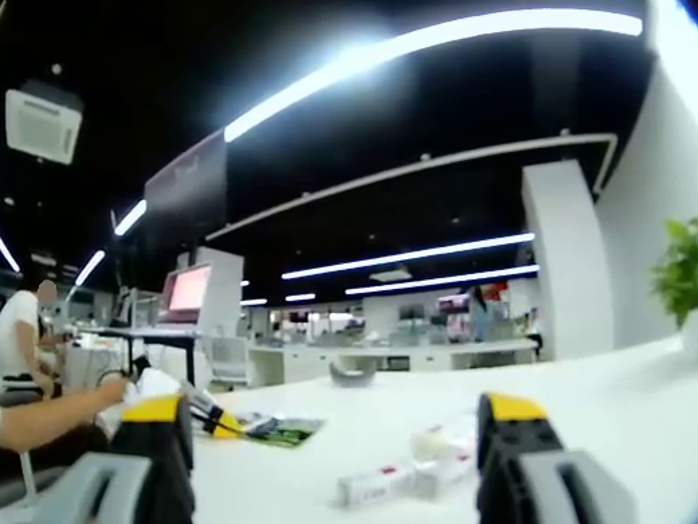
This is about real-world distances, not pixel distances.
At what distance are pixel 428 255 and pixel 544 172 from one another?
303.0 centimetres

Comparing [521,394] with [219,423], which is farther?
[521,394]

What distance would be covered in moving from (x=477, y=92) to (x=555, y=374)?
2.459 m

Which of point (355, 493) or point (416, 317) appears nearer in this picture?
point (355, 493)

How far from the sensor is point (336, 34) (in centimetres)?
157.3

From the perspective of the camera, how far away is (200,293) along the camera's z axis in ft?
2.710

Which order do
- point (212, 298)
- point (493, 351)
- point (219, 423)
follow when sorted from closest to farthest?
point (219, 423) < point (493, 351) < point (212, 298)

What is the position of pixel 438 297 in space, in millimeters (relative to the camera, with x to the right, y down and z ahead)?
(1774, 689, 5368)

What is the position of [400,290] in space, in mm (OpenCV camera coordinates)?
(1035, 570, 5560)

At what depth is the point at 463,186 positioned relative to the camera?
3.503 m

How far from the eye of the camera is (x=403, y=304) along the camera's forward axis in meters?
5.452

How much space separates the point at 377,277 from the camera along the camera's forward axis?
538.7 cm

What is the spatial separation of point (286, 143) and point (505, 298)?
513.3 centimetres

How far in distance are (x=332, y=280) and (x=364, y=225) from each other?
4.416 feet

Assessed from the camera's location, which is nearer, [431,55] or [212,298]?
[431,55]

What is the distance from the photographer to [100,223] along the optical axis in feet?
10.954

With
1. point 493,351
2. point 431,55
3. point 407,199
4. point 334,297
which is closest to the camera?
point 431,55

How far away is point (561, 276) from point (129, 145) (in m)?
4.580

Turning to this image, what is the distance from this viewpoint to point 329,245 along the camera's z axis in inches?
205.48

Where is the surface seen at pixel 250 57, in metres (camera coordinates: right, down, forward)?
(-0.728, -1.601, 1.656)

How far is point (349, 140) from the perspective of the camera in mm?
2816

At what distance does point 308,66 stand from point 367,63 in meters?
0.639

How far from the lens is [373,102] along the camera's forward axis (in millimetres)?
2334
